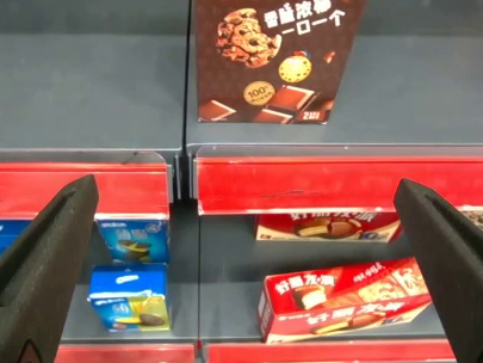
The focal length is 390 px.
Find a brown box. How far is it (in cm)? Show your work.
Location: (274, 30)
Opposite edges: (197, 55), (348, 55)
Size in the image = 348 - 197 = 151 px
Real size: about 9.0 cm
Depth = focal length * real size / size in the image = 390 * 9.0 / 151 = 23.2 cm
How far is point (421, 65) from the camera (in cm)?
32.2
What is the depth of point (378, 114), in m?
0.286
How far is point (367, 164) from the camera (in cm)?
26.5
